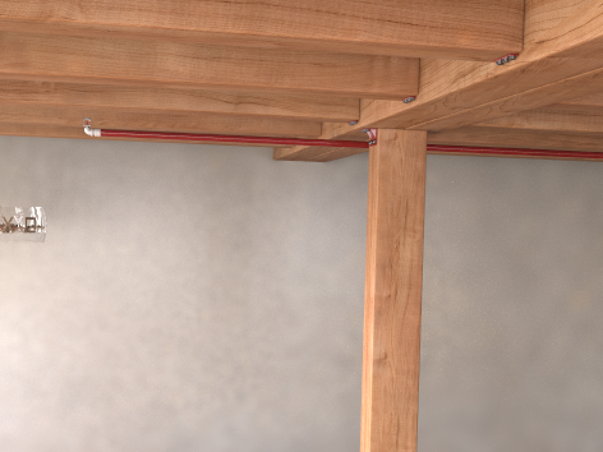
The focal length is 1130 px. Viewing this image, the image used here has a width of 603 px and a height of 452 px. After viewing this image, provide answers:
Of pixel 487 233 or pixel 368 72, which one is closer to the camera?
pixel 368 72

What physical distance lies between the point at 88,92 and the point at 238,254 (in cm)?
494

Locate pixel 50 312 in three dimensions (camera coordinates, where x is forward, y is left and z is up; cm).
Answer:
(1098, 237, -82)

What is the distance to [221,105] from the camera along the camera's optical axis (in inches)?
256

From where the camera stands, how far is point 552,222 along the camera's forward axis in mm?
11632

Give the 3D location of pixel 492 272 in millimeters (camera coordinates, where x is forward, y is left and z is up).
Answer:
(11557, -1971, -480)

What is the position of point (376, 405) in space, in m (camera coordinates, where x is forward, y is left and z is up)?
(6.64, -0.44, -1.06)

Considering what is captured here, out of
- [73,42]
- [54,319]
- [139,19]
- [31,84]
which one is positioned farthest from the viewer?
[54,319]

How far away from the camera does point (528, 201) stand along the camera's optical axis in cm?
1160

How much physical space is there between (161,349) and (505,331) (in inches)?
138

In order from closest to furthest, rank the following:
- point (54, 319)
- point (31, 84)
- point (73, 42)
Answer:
1. point (73, 42)
2. point (31, 84)
3. point (54, 319)

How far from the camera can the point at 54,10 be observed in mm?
3498

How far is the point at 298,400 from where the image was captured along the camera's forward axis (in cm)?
1131

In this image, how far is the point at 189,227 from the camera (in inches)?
439

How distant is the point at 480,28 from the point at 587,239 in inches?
331

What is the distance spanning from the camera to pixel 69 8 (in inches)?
138

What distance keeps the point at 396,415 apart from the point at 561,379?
5489 mm

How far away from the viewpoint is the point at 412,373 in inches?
262

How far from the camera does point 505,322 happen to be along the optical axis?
11.6 m

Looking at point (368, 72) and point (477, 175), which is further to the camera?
point (477, 175)

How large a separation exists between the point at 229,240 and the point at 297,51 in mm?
6231

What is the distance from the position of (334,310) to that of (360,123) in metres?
4.99

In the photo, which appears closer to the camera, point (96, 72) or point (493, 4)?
point (493, 4)
